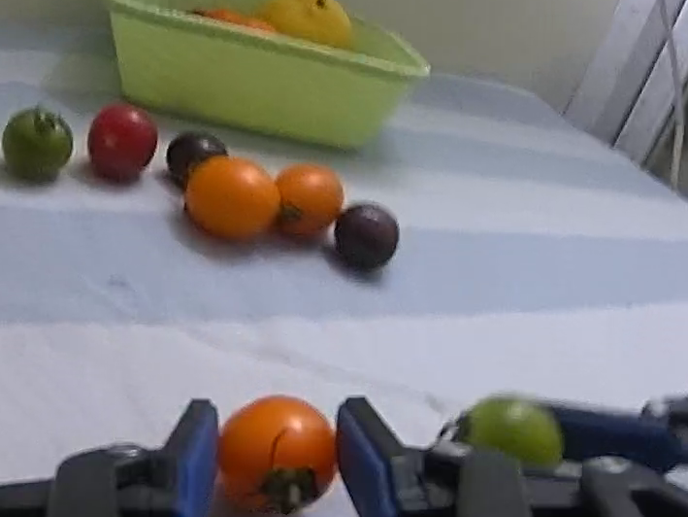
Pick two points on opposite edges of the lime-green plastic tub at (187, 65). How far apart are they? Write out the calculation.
True size ≈ 15.0 cm
Endpoints: (112, 26), (407, 92)
Size in pixels = √((407 - 112)² + (92 - 26)²) = 302 px
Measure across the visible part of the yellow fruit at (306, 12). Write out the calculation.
True size ≈ 5.4 cm
Endpoints: (266, 3), (350, 23)
Size in pixels = √((350 - 266)² + (23 - 3)²) = 86 px
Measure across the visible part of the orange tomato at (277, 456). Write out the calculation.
True size ≈ 2.5 cm
Endpoints: (277, 396), (277, 511)
Size in pixels = 511 - 396 = 115 px
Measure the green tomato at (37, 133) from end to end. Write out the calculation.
True size ≈ 2.8 cm
Endpoints: (37, 107), (37, 181)
Size in pixels = 181 - 107 = 74 px
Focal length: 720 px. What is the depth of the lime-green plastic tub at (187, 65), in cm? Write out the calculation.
Depth = focal length · true size / size in pixels = 720 · 15.0 / 302 = 35.8 cm
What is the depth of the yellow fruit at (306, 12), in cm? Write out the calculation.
Depth = focal length · true size / size in pixels = 720 · 5.4 / 86 = 45.2 cm
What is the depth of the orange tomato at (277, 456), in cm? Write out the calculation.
Depth = focal length · true size / size in pixels = 720 · 2.5 / 115 = 15.7 cm
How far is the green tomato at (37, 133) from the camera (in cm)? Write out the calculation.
Depth = focal length · true size / size in pixels = 720 · 2.8 / 74 = 27.2 cm
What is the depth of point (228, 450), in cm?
15.0
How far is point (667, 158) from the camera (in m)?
0.699
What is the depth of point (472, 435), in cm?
18.5
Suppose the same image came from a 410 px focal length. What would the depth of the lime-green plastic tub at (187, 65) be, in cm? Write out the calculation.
Depth = focal length · true size / size in pixels = 410 · 15.0 / 302 = 20.4 cm
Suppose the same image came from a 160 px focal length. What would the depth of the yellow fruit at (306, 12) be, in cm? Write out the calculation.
Depth = focal length · true size / size in pixels = 160 · 5.4 / 86 = 10.0 cm
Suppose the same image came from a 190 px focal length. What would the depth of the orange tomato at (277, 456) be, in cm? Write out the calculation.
Depth = focal length · true size / size in pixels = 190 · 2.5 / 115 = 4.1 cm
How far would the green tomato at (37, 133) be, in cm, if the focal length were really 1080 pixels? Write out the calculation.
Depth = focal length · true size / size in pixels = 1080 · 2.8 / 74 = 40.9 cm
